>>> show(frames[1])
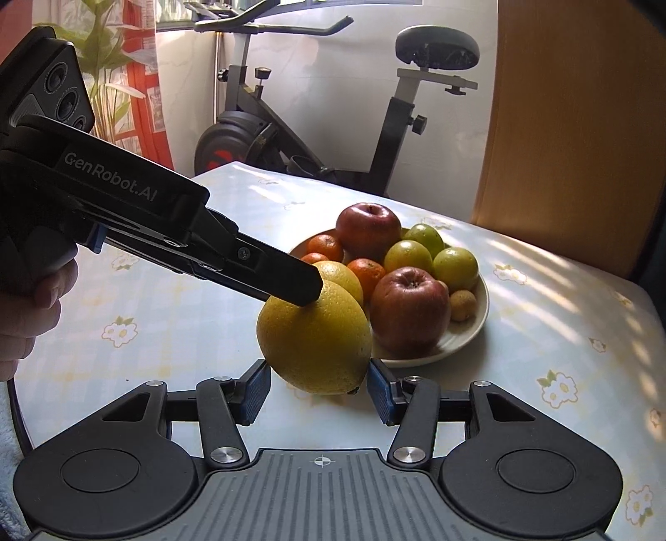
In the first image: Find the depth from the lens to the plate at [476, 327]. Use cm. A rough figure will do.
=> 23 centimeters, roughly.
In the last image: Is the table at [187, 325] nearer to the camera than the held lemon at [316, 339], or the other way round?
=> That would be the held lemon.
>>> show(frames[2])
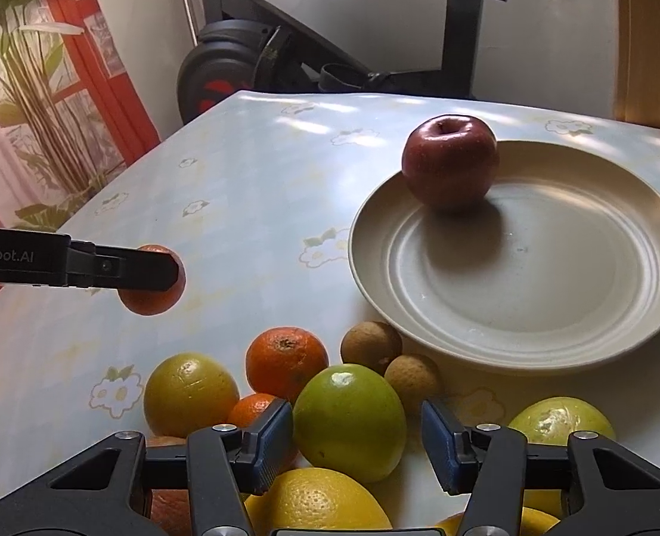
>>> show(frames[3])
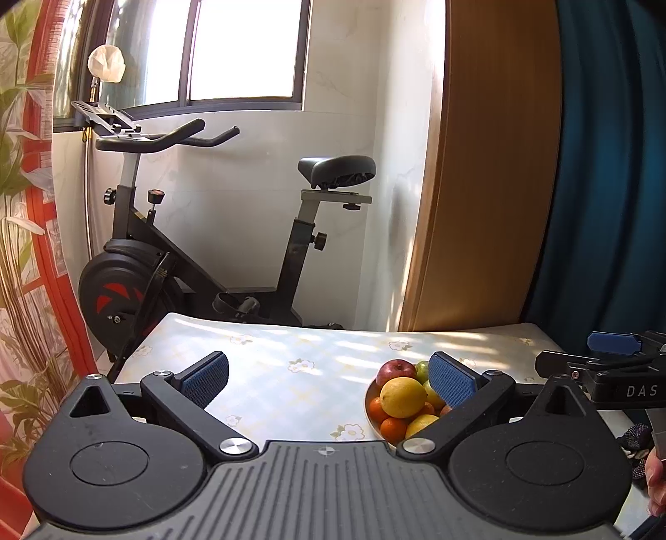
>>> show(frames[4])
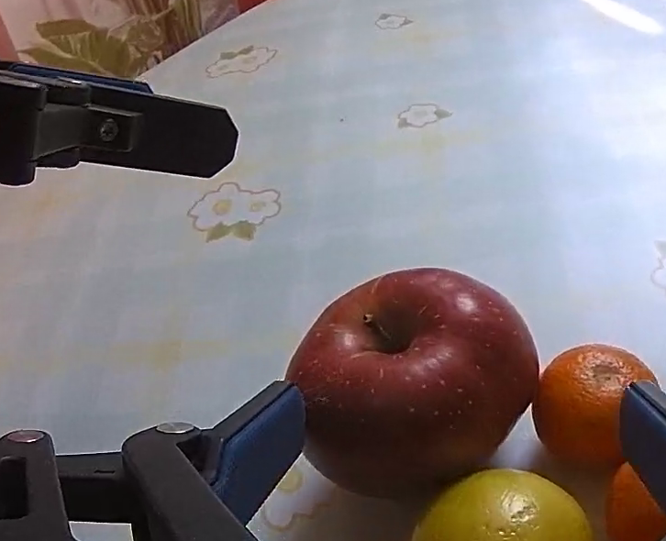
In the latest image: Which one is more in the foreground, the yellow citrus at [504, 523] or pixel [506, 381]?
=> Pretty sure it's the yellow citrus at [504, 523].
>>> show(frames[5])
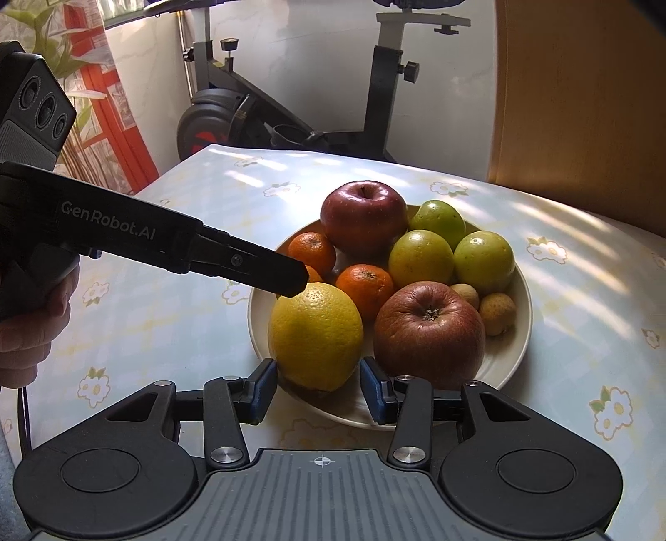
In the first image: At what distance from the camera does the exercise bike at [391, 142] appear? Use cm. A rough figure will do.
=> The depth is 75 centimeters.
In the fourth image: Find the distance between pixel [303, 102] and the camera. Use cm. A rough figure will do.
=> I'd estimate 37 centimeters.
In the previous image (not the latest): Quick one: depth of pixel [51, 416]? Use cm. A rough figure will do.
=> Maybe 26 centimeters.
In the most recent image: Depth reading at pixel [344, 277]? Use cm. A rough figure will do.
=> 21 centimeters, roughly.
